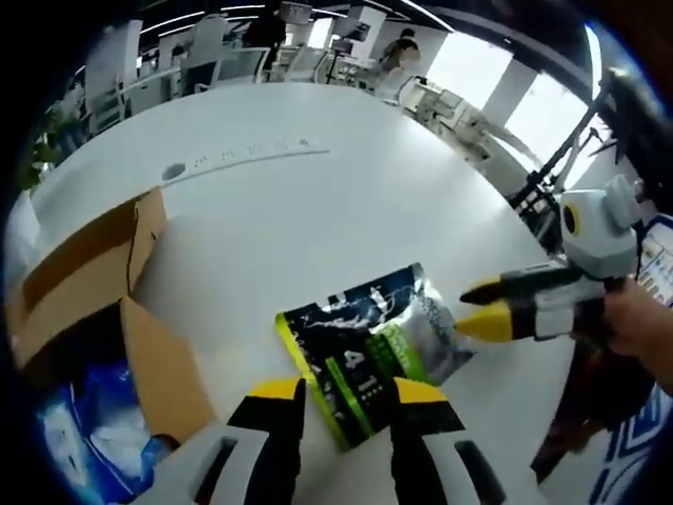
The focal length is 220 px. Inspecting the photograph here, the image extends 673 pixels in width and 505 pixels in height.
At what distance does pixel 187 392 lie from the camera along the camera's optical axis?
117mm

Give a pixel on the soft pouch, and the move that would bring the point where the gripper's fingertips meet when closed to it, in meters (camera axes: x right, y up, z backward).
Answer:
(373,342), offset (0.024, -0.006, -0.054)

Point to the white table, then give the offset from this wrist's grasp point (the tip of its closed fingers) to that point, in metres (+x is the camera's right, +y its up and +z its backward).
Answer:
[314,200], offset (-0.037, 0.139, -0.130)

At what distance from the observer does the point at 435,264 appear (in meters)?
0.254

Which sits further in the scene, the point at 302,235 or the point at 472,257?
the point at 472,257

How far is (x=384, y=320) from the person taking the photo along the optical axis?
19.1 cm

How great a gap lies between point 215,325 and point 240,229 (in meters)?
0.101

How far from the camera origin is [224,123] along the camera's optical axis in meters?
0.319

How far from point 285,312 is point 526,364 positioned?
31.7 cm

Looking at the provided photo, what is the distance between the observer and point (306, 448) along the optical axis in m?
0.124

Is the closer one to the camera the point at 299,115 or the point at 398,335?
the point at 398,335

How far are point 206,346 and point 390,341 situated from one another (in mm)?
153

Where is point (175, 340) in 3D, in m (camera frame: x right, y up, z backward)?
(-0.141, -0.054, -0.134)

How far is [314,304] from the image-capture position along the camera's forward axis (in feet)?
0.598

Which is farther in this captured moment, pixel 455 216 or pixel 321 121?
pixel 321 121

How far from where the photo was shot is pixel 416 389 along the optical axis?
9.2cm

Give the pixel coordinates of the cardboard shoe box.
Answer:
(100, 284)

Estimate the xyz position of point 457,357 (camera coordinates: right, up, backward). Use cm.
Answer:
(11.1, -8.4, -19.4)

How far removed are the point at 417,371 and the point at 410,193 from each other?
26.1 cm

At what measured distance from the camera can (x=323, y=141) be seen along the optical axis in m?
0.343
